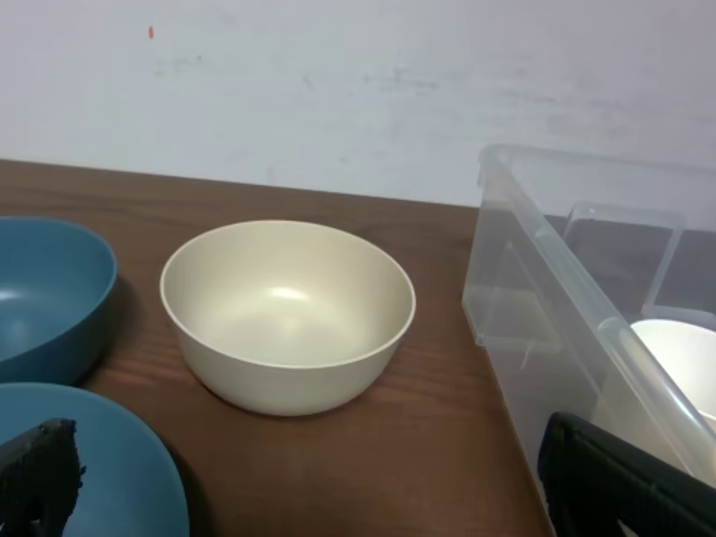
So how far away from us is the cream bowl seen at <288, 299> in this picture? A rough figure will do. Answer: Approx. 389 millimeters.
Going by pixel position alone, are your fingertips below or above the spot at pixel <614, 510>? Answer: Above.
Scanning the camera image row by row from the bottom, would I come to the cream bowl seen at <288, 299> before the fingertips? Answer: No.
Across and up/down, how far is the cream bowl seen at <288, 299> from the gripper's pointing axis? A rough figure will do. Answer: 9 millimeters left; 120 millimeters down.
